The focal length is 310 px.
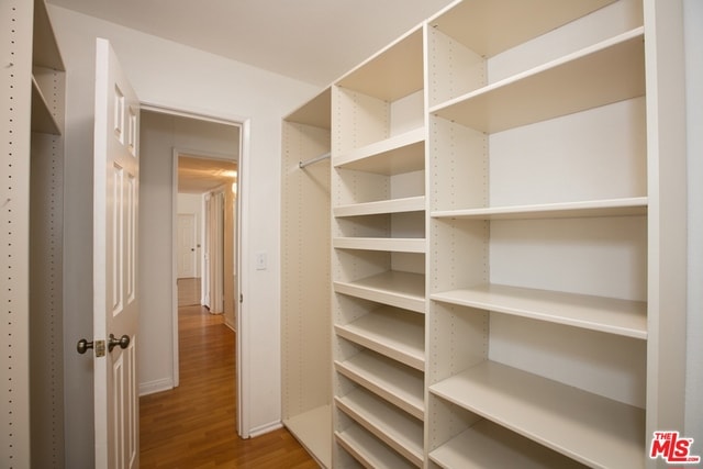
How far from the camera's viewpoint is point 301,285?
7.54 feet

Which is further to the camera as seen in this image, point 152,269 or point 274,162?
point 152,269

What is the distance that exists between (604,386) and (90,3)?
2.77m

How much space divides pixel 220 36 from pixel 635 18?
191 cm

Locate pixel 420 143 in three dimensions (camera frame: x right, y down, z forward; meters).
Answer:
(0.27, -0.36, 1.23)

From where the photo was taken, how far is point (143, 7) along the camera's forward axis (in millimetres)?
1544

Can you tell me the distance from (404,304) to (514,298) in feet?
1.34

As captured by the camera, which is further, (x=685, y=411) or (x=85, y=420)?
(x=85, y=420)

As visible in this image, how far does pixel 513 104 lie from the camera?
3.57ft

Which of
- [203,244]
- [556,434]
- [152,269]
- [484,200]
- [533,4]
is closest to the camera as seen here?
[556,434]

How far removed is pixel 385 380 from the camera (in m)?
1.47

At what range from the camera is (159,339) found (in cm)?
287

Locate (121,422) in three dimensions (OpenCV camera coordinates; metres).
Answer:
(-0.98, 0.80, 1.31)

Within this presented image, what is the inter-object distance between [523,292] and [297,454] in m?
1.73

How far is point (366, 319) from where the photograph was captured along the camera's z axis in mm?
1758

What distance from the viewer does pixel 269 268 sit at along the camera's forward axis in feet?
7.22

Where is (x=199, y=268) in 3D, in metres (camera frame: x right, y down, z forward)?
(-4.47, 1.00, 9.05)

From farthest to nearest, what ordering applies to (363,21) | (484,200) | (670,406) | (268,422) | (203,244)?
(203,244)
(268,422)
(363,21)
(484,200)
(670,406)

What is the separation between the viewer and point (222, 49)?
1.92m

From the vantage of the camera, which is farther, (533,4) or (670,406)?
(533,4)

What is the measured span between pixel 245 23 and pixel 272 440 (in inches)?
101

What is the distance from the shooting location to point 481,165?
4.43ft

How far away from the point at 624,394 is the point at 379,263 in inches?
47.2
